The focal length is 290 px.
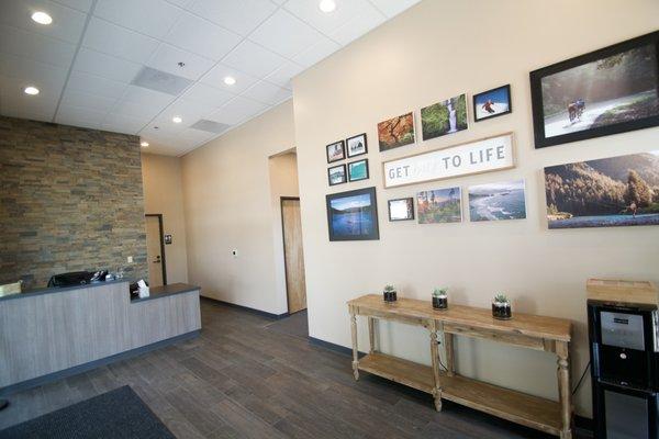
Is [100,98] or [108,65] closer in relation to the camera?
[108,65]

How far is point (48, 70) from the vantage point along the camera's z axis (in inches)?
133

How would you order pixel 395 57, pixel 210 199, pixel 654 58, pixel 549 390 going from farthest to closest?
pixel 210 199 → pixel 395 57 → pixel 549 390 → pixel 654 58

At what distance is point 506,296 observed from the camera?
2309 millimetres

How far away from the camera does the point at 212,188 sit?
6340 millimetres

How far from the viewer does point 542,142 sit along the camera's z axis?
212cm

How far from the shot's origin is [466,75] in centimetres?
248

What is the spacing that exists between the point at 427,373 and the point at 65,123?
659 cm

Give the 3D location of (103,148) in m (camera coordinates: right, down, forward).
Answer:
(-4.17, -1.31, 5.38)

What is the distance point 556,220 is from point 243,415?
2.93 m

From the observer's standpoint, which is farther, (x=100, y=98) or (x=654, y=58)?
(x=100, y=98)

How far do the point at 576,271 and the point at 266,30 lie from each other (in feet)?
11.2

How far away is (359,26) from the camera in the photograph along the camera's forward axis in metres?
3.03

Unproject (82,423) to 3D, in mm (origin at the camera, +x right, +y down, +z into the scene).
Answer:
(-2161, 1786, 2549)

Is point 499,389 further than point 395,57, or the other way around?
point 395,57

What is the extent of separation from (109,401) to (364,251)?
2974 mm

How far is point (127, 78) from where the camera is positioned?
3658mm

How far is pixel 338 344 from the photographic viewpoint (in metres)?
3.61

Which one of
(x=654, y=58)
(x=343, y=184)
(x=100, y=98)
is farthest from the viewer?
(x=100, y=98)

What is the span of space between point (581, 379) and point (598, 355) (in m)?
0.54

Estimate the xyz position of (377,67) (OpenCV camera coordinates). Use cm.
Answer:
(51, -161, 308)

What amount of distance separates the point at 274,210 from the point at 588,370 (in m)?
4.28

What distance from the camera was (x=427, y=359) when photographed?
2811 millimetres
